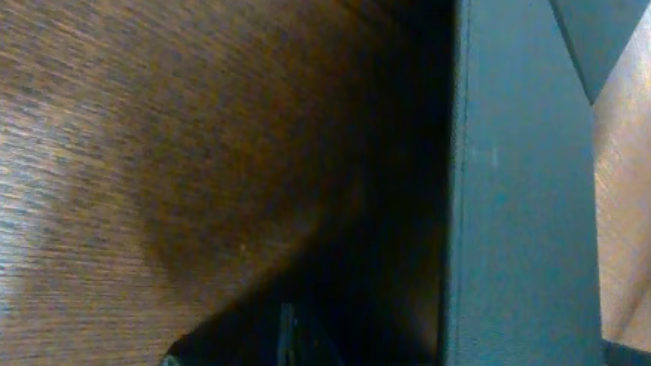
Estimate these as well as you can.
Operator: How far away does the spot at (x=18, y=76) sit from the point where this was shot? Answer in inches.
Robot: The camera is 3.2 in from the spot at (x=18, y=76).
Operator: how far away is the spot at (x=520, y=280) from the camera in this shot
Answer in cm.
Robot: The spot at (x=520, y=280) sits about 13.3 cm away.
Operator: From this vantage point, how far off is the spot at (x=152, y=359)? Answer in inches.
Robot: Roughly 5.1 in from the viewpoint.
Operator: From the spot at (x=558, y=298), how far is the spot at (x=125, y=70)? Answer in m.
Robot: 0.154 m
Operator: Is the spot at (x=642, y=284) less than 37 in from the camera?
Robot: yes
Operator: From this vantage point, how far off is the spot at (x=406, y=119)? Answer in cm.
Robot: Approximately 16.9 cm.
